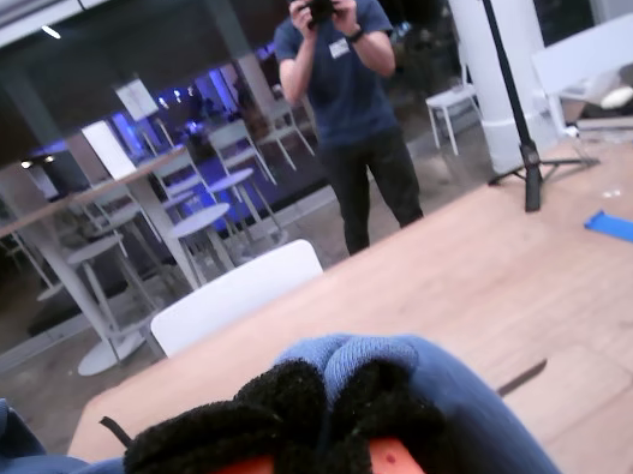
### What's the camera's distance to pixel (284, 161)?
Maybe 3.76 metres.

### What's the camera's distance to pixel (35, 33)?
Maybe 2.81 metres.

### What's the camera's distance to pixel (535, 193)?
Maybe 0.87 metres.

